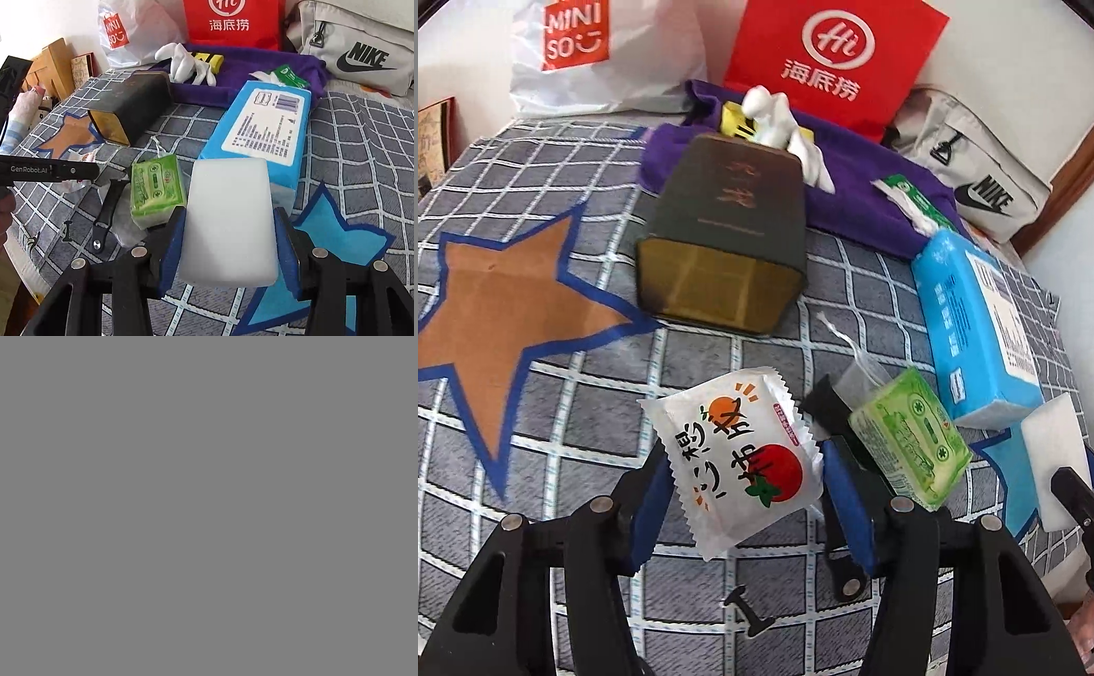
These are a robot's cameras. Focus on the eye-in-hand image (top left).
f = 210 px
camera-to-small green tissue packet at (289,75) distance: 35.2 centimetres
depth reading for the bed at (397,164): 19.7 centimetres
less depth (the white glove at (188,61) vs pixel (327,239)): Pixel (327,239)
pixel (215,180) depth: 12.8 centimetres
